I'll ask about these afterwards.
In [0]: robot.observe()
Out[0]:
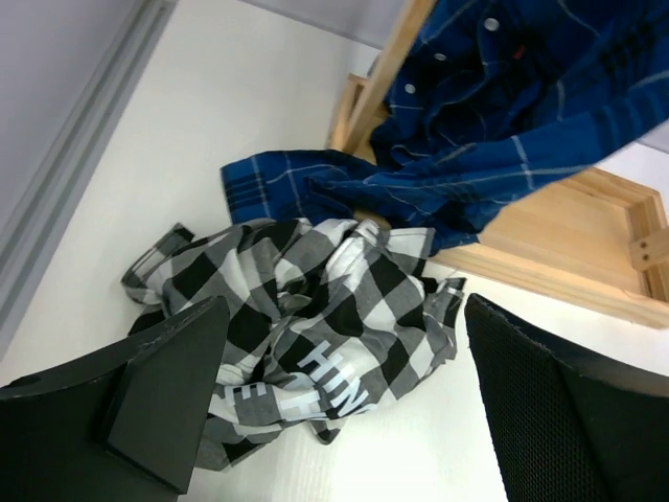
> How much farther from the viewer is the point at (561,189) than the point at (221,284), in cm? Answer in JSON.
{"estimate_cm": 33.2}
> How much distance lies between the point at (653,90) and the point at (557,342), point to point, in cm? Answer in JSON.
{"estimate_cm": 22.4}
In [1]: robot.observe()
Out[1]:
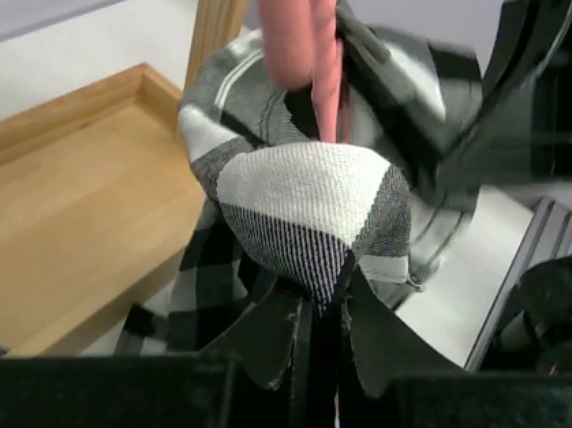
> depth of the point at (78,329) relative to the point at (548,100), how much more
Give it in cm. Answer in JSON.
{"estimate_cm": 18.8}
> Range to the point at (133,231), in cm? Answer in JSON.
{"estimate_cm": 57.1}
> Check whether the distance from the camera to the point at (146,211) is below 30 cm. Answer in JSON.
{"estimate": false}
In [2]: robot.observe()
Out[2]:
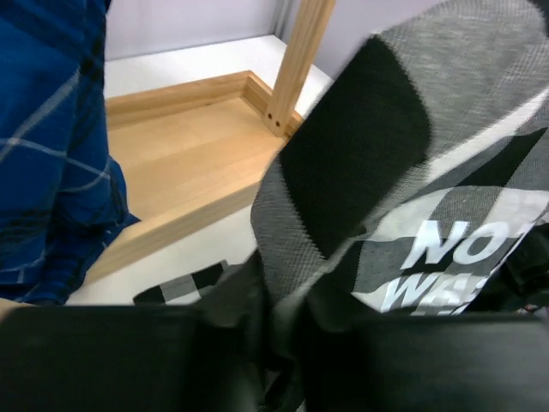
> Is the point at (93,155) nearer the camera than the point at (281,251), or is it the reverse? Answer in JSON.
{"estimate": "point at (281,251)"}
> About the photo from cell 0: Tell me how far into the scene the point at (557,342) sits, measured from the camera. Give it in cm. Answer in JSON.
{"estimate_cm": 9.6}
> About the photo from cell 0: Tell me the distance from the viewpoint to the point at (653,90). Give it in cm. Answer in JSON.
{"estimate_cm": 23.6}
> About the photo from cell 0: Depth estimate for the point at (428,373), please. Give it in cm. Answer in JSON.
{"estimate_cm": 43.7}
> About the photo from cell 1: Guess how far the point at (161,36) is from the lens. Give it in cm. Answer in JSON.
{"estimate_cm": 81.9}
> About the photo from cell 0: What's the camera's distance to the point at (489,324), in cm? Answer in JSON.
{"estimate_cm": 12.2}
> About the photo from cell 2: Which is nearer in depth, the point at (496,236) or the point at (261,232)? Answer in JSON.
{"estimate": "point at (261,232)"}
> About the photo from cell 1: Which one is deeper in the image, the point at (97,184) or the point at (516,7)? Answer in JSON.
{"estimate": "point at (97,184)"}
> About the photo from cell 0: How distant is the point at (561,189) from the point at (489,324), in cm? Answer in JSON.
{"estimate_cm": 66.9}
